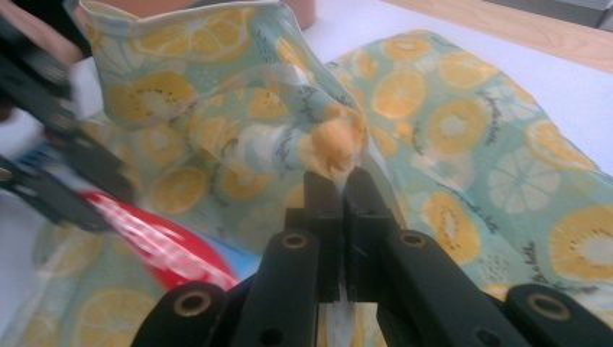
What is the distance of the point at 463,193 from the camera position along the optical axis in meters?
0.210

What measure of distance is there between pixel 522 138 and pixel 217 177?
208mm

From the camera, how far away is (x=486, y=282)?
0.566 feet

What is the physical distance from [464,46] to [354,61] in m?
0.122

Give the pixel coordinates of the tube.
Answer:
[162,242]

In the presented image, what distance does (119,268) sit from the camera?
21.9 centimetres

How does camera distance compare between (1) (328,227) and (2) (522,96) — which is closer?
(1) (328,227)

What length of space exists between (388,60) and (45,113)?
256 mm

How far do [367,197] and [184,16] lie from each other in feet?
0.511

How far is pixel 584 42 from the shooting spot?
1.031 feet

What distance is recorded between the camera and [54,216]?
5.66 inches

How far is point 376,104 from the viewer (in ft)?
0.914

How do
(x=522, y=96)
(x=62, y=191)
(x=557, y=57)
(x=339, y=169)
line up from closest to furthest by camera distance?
(x=339, y=169), (x=62, y=191), (x=522, y=96), (x=557, y=57)

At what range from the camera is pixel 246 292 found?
0.063m

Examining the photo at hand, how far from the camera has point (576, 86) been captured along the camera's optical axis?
0.269 m

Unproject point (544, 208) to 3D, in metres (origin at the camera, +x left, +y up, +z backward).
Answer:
(-0.132, -0.019, -0.171)

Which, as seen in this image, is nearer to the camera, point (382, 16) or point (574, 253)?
point (574, 253)

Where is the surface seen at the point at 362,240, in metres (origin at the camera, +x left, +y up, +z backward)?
(-0.014, -0.016, -0.077)
